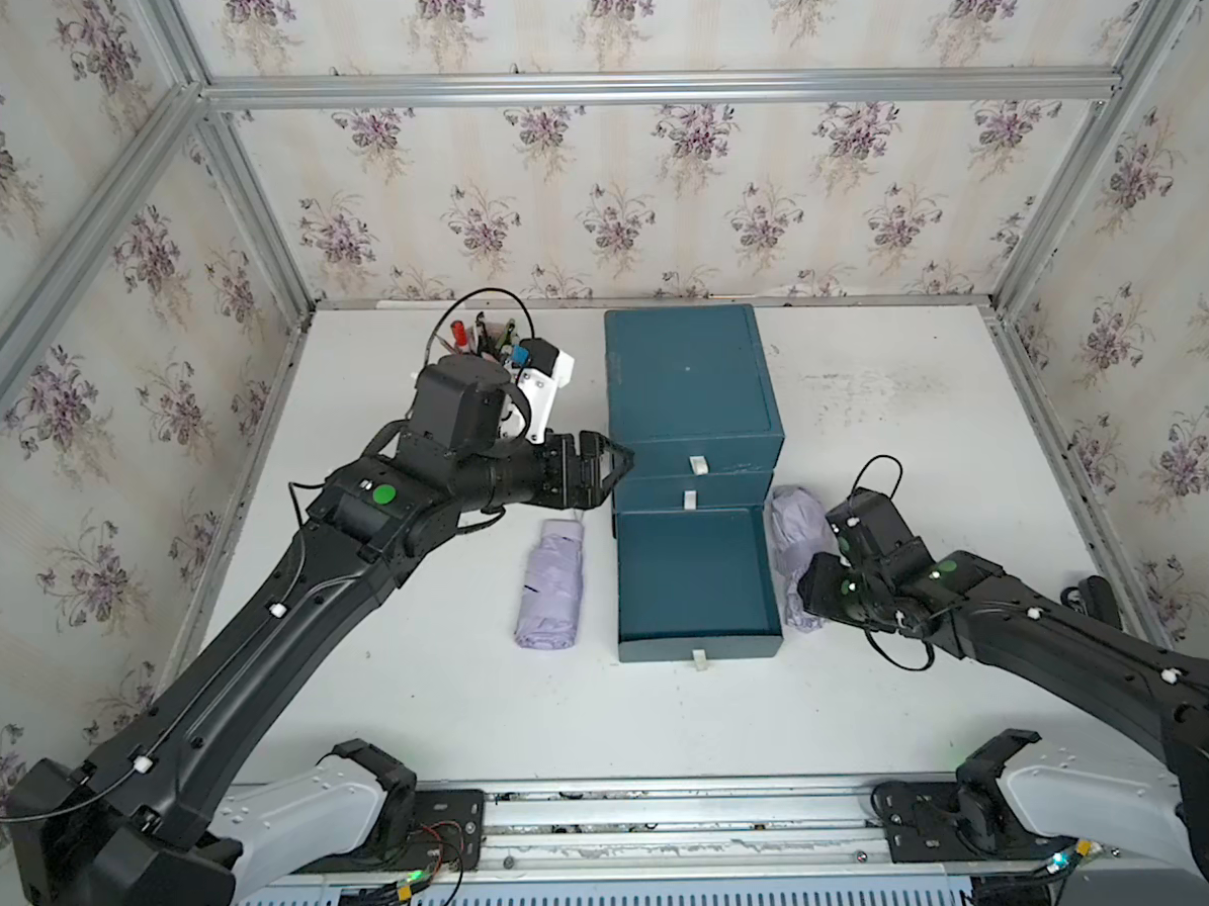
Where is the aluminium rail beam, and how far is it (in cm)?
(756, 830), 76.1 cm
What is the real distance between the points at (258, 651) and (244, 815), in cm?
15.8
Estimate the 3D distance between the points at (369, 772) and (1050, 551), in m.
0.842
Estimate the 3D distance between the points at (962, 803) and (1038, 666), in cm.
21.9
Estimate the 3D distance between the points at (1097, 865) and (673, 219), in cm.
92.5
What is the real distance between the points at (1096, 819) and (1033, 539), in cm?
46.7
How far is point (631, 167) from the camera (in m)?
1.091
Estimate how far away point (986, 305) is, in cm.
127.3
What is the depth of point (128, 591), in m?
0.851
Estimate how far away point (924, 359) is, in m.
1.167
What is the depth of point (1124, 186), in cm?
100.8
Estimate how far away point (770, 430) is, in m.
0.802
